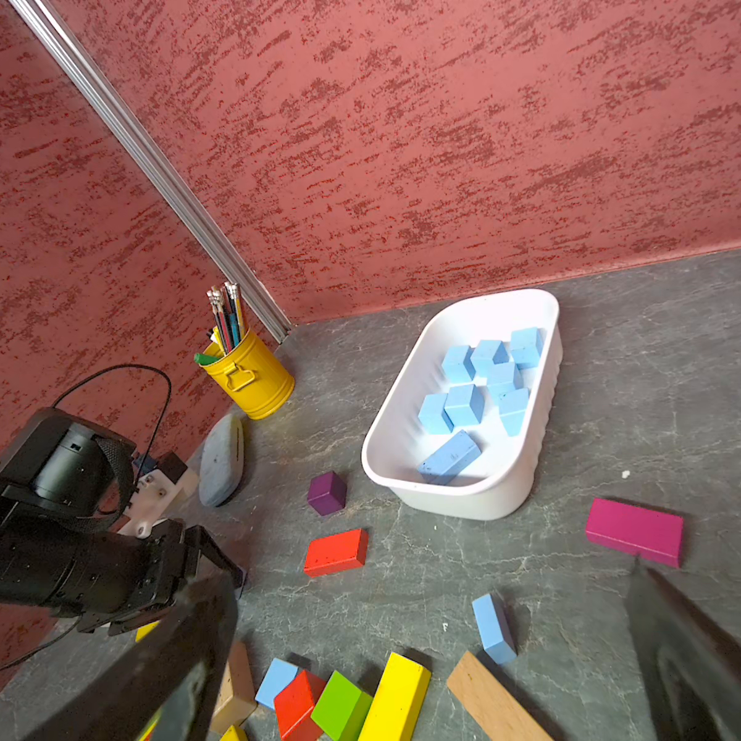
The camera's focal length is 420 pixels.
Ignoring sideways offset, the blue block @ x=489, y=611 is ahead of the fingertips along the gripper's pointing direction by 122 mm.
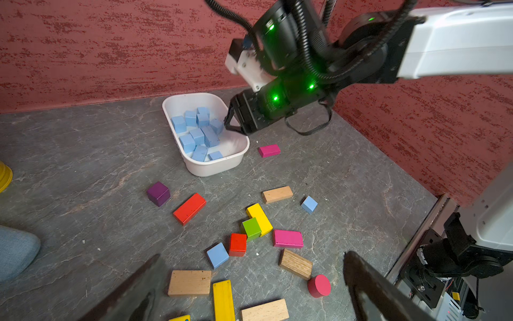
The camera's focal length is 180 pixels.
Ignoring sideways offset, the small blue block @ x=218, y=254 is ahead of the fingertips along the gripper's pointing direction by 152 mm.
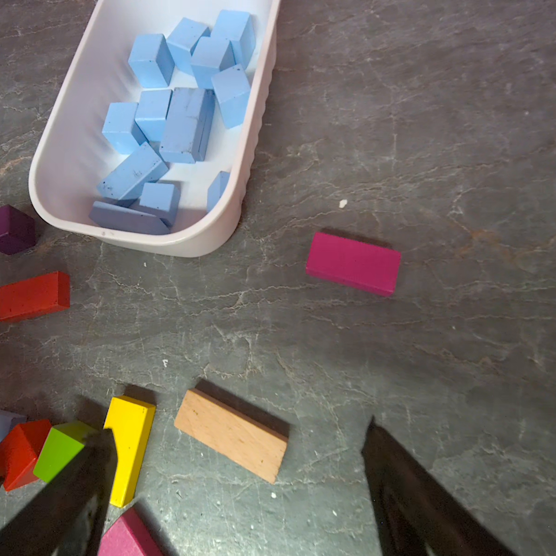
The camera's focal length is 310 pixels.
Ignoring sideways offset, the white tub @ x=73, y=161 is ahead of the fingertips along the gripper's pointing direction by 213 mm.
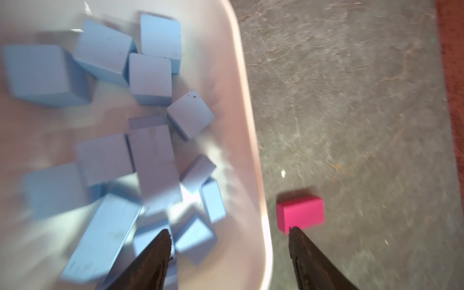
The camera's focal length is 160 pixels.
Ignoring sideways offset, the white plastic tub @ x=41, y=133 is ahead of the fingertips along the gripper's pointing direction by 55 mm.
